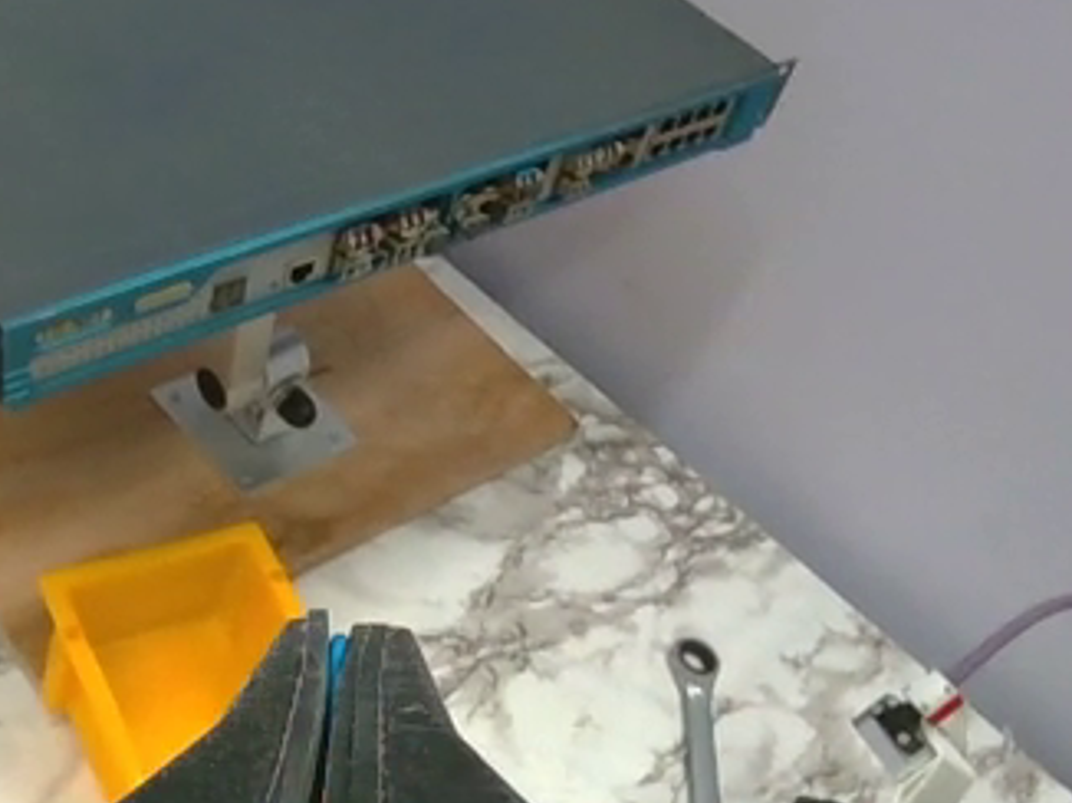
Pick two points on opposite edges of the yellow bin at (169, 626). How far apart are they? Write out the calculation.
True size ≈ 13.8 cm
Opposite edges: (50, 708), (277, 562)
Apparent size = √((277 - 50)² + (708 - 562)²) = 270 px
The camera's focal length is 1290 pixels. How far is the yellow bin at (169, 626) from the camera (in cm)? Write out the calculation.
Depth = focal length × true size / apparent size = 1290 × 13.8 / 270 = 65.9 cm
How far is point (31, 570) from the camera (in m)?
0.713
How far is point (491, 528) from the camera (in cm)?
85.7
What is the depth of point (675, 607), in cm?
86.0
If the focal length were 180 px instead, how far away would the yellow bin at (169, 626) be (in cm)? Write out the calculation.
Depth = focal length × true size / apparent size = 180 × 13.8 / 270 = 9.2 cm
